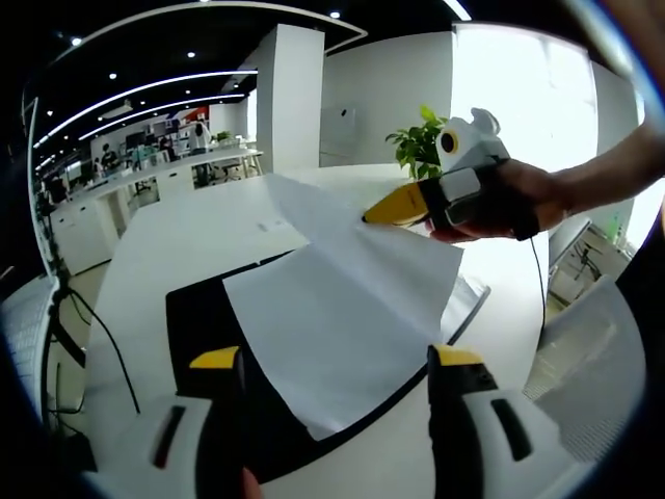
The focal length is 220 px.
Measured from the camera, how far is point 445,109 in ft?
6.40

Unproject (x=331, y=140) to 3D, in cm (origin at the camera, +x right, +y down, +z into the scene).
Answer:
(-6.0, -180.3, 333.8)

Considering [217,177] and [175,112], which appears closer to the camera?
[217,177]

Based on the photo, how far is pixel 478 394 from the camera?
0.05 m

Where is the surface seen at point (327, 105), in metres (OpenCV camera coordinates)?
(-0.133, -2.476, 3.196)

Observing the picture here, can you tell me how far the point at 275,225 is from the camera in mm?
521

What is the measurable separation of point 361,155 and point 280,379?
3326 mm

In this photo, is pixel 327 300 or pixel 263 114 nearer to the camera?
pixel 327 300

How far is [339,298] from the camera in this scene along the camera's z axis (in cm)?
30.8

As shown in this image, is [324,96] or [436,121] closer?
[436,121]

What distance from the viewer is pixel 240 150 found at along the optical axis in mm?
2542

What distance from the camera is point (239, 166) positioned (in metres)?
3.56

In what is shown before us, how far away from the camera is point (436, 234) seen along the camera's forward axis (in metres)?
0.18

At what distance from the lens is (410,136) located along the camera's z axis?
0.81m

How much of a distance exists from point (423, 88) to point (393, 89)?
451 millimetres

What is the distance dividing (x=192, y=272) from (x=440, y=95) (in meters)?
2.87

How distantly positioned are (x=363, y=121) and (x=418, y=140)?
8.206ft
